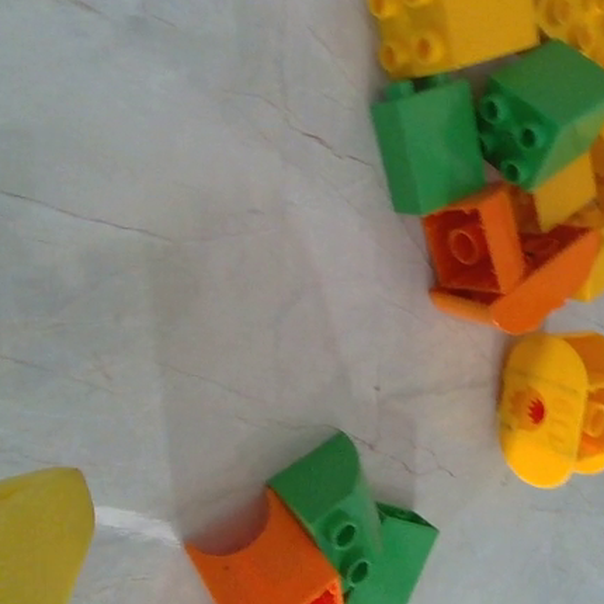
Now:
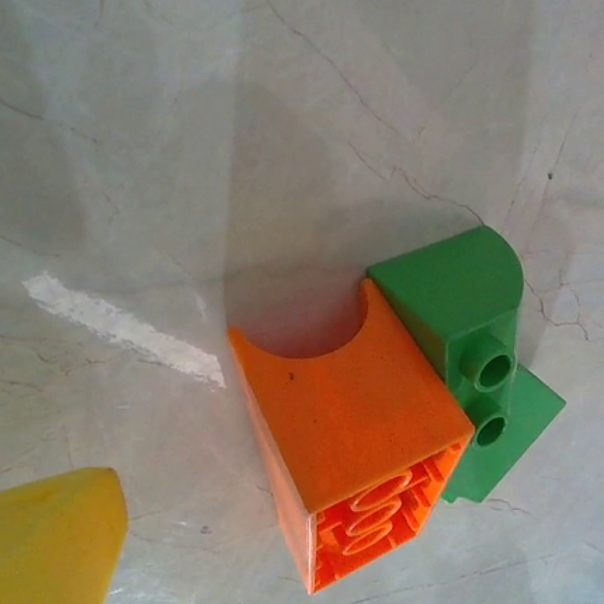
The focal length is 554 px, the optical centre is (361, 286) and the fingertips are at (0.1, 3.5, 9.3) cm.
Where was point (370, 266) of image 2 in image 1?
[268, 480]
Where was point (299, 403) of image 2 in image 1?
[232, 585]
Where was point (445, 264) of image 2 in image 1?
[314, 469]
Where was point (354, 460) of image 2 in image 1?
out of view
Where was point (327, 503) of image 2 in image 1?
out of view
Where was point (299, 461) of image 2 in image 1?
out of view
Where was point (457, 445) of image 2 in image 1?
[332, 588]
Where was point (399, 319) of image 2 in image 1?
[288, 512]
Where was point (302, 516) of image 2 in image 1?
out of view
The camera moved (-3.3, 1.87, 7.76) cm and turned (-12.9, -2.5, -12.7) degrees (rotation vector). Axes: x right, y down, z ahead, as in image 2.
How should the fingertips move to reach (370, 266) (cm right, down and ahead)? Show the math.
Same point in image 1: (268, 480)
Lens distortion: small
With the camera's turn undone = (268, 480) rotated by (12.9, 2.5, 12.7) degrees = (272, 327)
Shift in x = 272 − 370 = -98 px
Pixels from centre = 272 − 361 = -89 px
Depth = (focal length × move right − pixels from centre × move ahead) ÷ shift = (554 × (-3.3) − (-89) × 7.76) ÷ (-98) = (-1828.2 − (-690.64)) ÷ (-98) = -1137.56 ÷ (-98) = 11.6 cm
Right of the camera = (x − centre x) × depth ÷ focal length = (370 − 361) × 11.6 ÷ 554 = 0.2 cm
Down from the camera = (y − centre y) × depth ÷ focal length = (266 − 286) × 11.6 ÷ 554 = -0.4 cm
From the fingertips = (right, down, depth) − fingertips = (0.2, -0.4, 11.6) − (0.1, 3.5, 9.3) = (0.1, -3.9, 2.3) cm
Is that point where the fingertips would close? no
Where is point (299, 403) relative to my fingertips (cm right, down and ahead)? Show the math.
Same point in image 1: (232, 585)
Lens distortion: small
With the camera's turn undone = (232, 585) rotated by (12.9, 2.5, 12.7) degrees = (223, 409)
Shift in x = 223 − 299 = -76 px
Pixels from centre = 223 − 361 = -138 px
Depth = (focal length × move right − pixels from centre × move ahead) ÷ shift = (554 × (-3.3) − (-138) × 7.76) ÷ (-76) = (-1828.2 − (-1070.88)) ÷ (-76) = -757.32 ÷ (-76) = 10.0 cm
Right of the camera = (x − centre x) × depth ÷ focal length = (299 − 361) × 10.0 ÷ 554 = -1.1 cm
Down from the camera = (y − centre y) × depth ÷ focal length = (403 − 286) × 10.0 ÷ 554 = 2.1 cm
From the fingertips = (right, down, depth) − fingertips = (-1.1, 2.1, 10.0) − (0.1, 3.5, 9.3) = (-1.2, -1.4, 0.7) cm
Is that point where the fingertips would close? maybe
